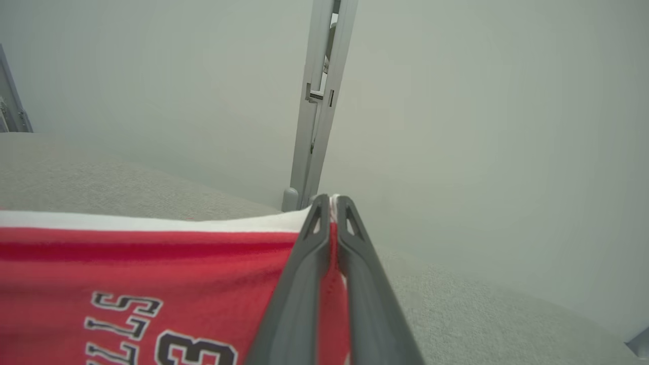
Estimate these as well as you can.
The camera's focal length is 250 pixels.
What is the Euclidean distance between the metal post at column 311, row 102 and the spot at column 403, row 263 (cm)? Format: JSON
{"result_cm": 38.2}
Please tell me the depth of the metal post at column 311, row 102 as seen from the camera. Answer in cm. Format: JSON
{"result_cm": 54.8}
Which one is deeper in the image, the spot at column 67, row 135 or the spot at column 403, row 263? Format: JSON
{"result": "spot at column 67, row 135"}
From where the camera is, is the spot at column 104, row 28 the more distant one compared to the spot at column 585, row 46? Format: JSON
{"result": true}
